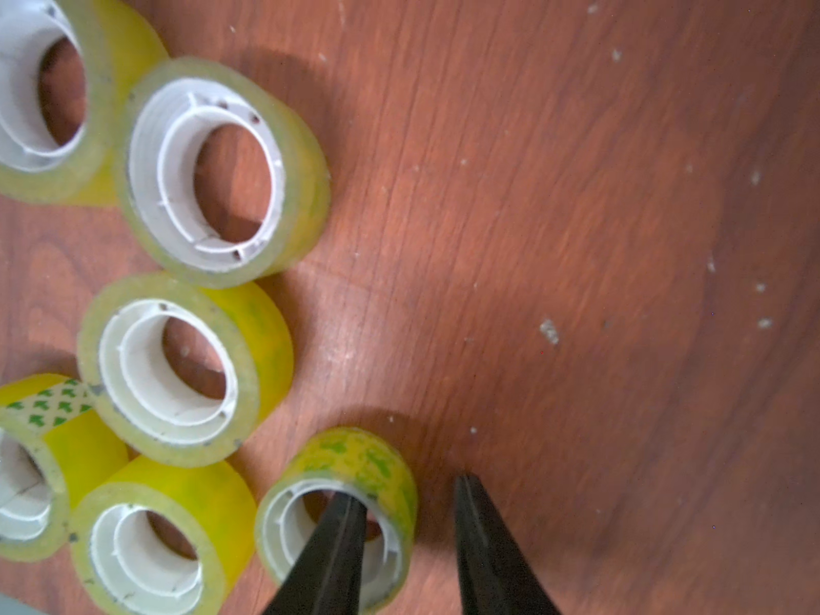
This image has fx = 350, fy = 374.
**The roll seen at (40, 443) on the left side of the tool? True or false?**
True.

